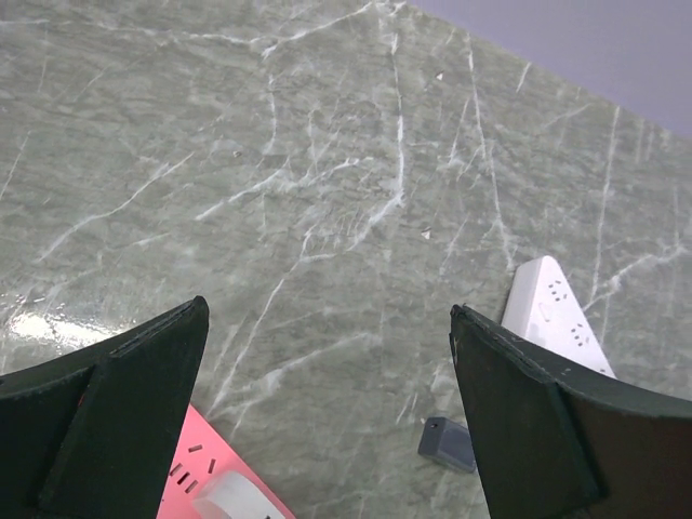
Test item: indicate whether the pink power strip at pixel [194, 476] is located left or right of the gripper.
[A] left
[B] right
A
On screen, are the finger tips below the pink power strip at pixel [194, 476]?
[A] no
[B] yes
A
